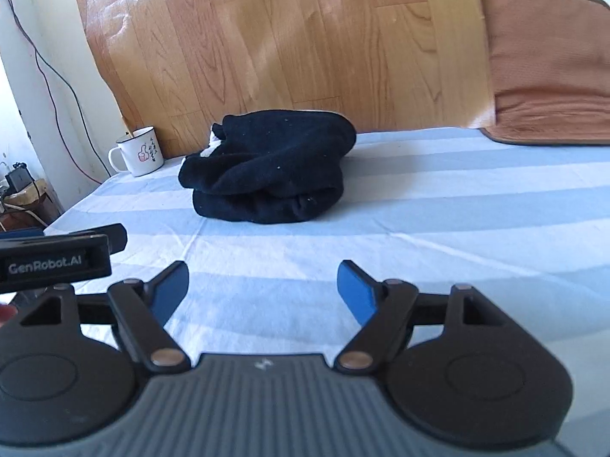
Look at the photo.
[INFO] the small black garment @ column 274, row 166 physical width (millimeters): 167
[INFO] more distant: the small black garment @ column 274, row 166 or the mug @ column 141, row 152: mug
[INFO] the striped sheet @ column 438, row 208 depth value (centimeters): 27
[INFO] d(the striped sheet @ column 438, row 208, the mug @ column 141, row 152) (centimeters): 54
